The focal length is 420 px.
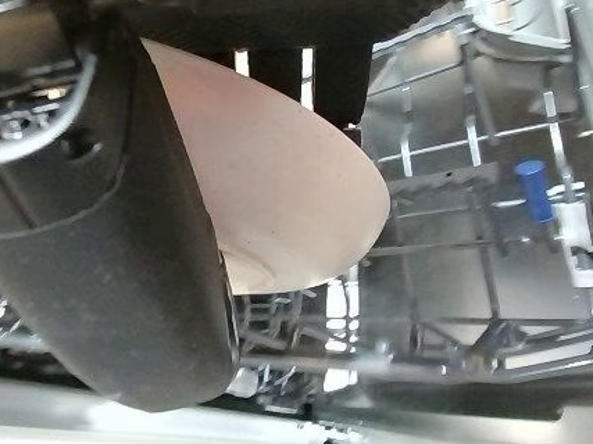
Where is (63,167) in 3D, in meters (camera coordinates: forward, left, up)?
(0.049, 0.029, 0.007)

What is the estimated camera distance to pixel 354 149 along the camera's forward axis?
0.094m

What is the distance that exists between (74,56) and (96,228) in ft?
0.075

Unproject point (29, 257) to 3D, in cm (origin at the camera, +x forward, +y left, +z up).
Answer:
(5.8, 3.9, -0.5)

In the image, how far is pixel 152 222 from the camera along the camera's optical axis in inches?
2.39

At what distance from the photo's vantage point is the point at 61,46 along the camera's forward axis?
4.7cm

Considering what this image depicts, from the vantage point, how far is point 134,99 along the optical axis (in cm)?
5.3

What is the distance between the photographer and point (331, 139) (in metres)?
0.090

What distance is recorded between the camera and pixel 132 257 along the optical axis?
0.202 feet

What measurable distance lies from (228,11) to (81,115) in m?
0.025

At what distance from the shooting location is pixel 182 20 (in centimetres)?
6.1

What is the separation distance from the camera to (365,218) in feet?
0.353

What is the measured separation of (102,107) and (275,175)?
4.5 cm

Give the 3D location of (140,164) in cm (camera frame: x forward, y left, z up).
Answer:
(5.6, 2.1, 0.8)

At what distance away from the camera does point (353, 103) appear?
0.115m
